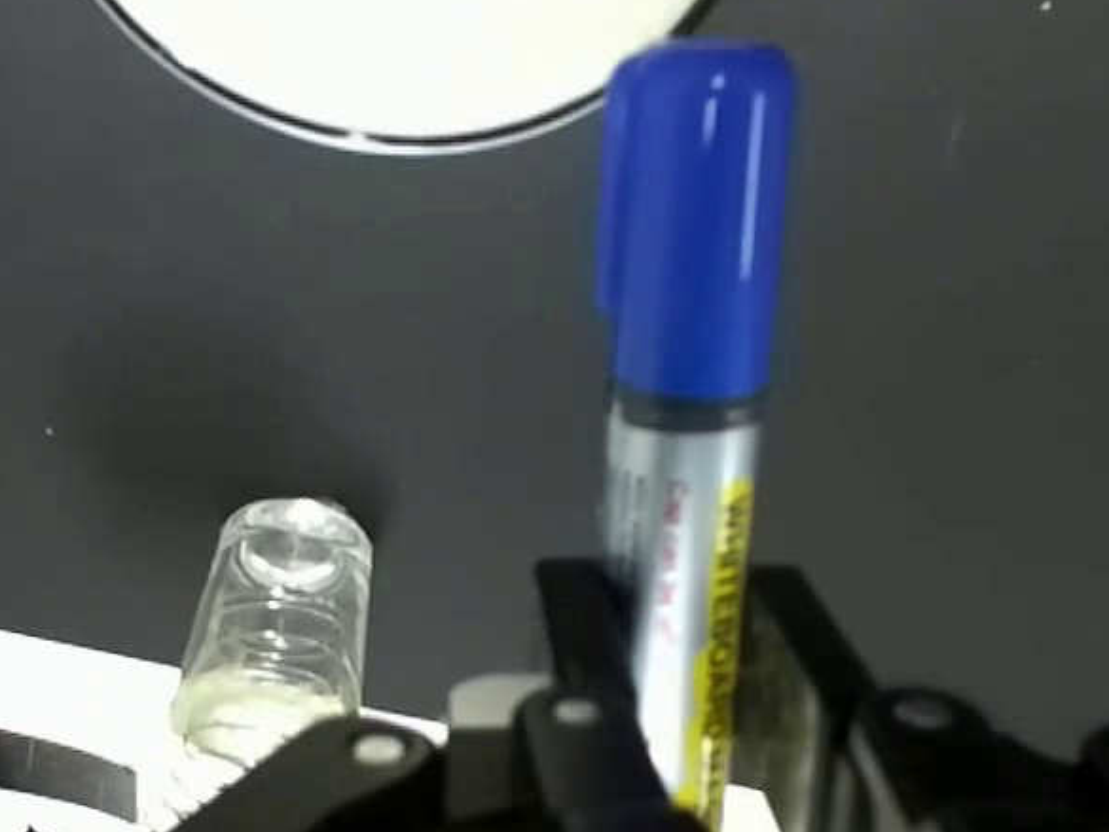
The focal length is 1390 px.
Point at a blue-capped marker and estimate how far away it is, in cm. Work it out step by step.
Pixel: (702, 97)
Opposite edges: (609, 426), (758, 441)
Apparent size = sqrt((758 - 609)^2 + (441 - 426)^2) = 150 px
Real size: about 1.6 cm
Distance from the camera = focal length * real size / apparent size = 1390 * 1.6 / 150 = 14.8 cm
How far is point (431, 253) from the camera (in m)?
0.348
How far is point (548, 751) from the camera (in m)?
0.121
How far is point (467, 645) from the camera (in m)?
0.497
